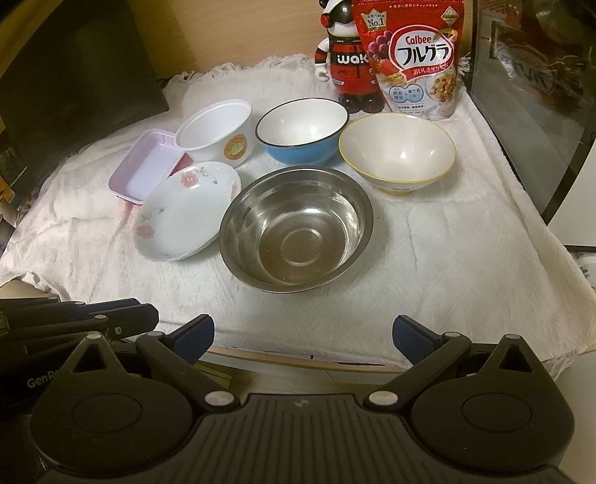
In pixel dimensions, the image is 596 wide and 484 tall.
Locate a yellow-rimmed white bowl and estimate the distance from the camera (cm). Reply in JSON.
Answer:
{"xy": [396, 150], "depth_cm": 37.3}

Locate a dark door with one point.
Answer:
[528, 93]

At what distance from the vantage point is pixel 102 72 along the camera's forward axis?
399 millimetres

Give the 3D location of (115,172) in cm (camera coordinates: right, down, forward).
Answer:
(-34.9, -15.1, 42.0)

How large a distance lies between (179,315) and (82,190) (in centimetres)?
48.1

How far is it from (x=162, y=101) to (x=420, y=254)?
1.871 ft

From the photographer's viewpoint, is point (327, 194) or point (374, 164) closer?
point (327, 194)

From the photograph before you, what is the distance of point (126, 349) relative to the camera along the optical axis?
0.237 ft

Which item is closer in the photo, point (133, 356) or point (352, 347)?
point (133, 356)

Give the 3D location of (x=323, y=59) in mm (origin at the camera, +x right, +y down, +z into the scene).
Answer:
(41, -346, 407)

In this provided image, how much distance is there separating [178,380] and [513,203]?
395mm

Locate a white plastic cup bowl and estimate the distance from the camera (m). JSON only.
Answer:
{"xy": [216, 129], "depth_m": 0.479}

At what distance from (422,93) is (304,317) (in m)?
0.40

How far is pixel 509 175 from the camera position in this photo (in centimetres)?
28.5

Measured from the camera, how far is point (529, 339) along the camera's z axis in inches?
8.28

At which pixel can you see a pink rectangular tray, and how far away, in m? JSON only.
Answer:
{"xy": [146, 169], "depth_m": 0.474}

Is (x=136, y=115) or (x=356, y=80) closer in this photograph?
(x=356, y=80)

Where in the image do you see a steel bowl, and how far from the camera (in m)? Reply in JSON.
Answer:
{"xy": [295, 226], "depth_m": 0.352}

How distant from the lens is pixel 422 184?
0.29 m

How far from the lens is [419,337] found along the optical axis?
0.10m

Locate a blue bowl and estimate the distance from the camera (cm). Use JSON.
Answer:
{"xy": [301, 129], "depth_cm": 42.1}

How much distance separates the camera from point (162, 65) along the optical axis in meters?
0.51

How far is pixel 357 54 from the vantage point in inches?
14.49
